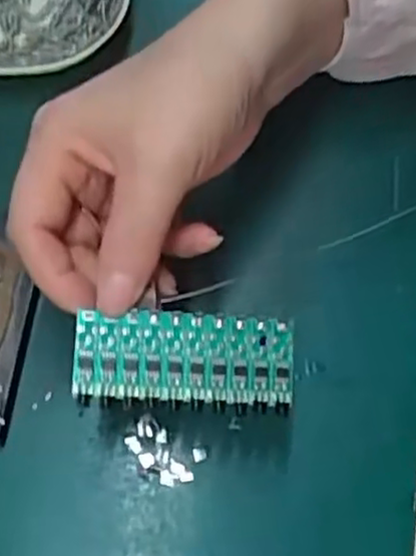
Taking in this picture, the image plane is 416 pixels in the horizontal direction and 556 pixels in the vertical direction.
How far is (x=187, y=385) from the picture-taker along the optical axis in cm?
26.6

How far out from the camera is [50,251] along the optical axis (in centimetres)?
26.7

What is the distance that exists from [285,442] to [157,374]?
0.245 feet

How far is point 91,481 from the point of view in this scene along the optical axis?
303 mm

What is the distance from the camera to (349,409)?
0.31 m

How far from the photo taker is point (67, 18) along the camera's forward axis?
38.2cm

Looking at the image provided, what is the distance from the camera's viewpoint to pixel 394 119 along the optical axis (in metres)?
0.37

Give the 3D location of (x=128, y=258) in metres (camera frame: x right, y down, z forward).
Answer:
(-0.028, -0.006, 0.260)

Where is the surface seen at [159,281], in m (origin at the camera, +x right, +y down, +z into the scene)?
(-0.018, 0.002, 0.283)

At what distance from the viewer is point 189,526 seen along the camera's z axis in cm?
29.6

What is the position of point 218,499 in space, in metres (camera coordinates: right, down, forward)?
(0.004, 0.093, 0.300)

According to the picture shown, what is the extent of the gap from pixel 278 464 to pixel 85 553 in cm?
8.7

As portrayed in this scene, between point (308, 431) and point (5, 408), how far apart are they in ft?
0.42

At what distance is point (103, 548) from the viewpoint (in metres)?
0.29

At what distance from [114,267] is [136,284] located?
1.2 centimetres

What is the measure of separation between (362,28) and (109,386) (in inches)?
7.33

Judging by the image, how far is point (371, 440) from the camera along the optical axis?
1.003ft
